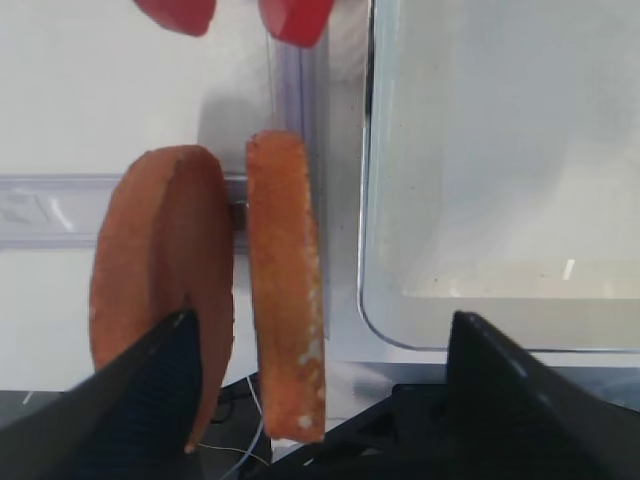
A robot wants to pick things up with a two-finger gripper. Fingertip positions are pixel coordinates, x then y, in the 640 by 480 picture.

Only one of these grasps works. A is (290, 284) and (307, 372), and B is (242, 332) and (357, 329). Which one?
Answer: B

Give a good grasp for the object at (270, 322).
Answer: [[228, 279], [368, 271]]

